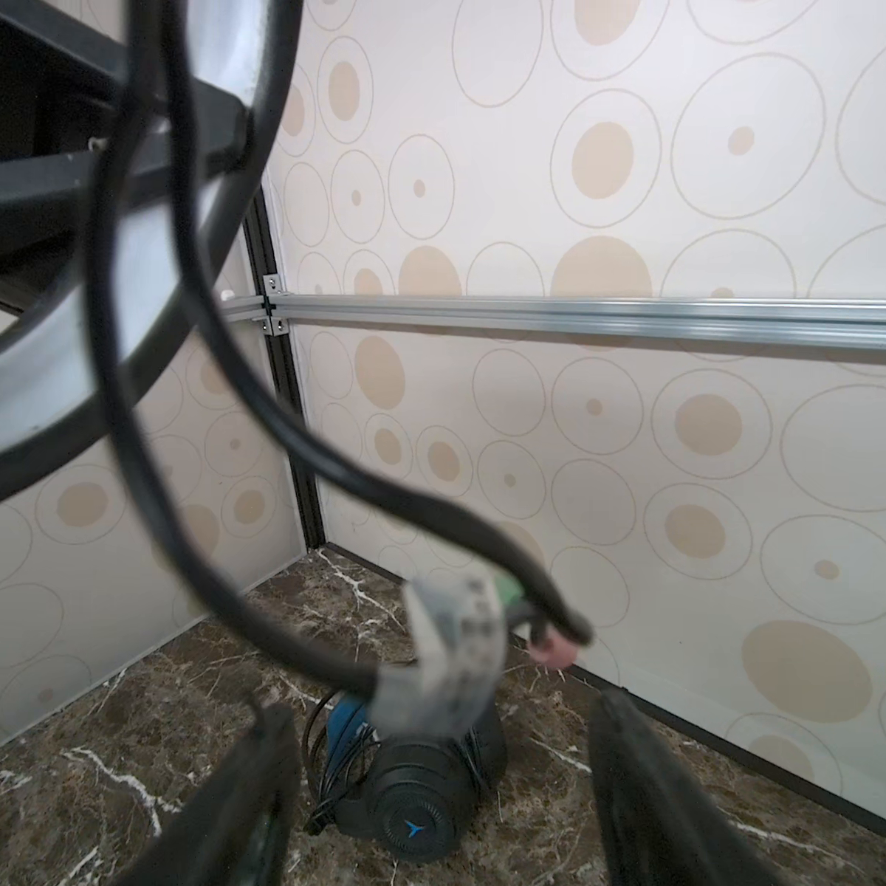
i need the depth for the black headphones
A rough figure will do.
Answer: about 0.43 m
